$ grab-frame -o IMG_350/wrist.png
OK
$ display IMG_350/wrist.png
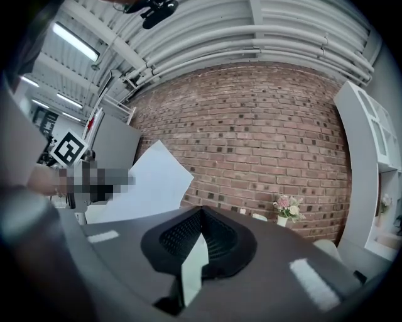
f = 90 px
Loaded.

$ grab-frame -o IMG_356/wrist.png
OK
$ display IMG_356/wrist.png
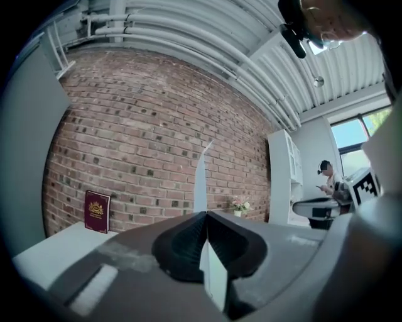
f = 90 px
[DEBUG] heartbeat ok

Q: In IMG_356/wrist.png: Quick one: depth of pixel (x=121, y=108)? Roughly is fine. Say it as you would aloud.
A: Forty-nine centimetres
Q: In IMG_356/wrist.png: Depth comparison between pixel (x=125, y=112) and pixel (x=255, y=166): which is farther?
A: Pixel (x=255, y=166)
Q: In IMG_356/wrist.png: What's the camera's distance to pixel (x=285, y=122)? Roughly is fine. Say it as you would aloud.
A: One hundred forty-nine centimetres
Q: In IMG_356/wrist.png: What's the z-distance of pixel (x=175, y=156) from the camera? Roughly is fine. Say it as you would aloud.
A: Sixty-two centimetres
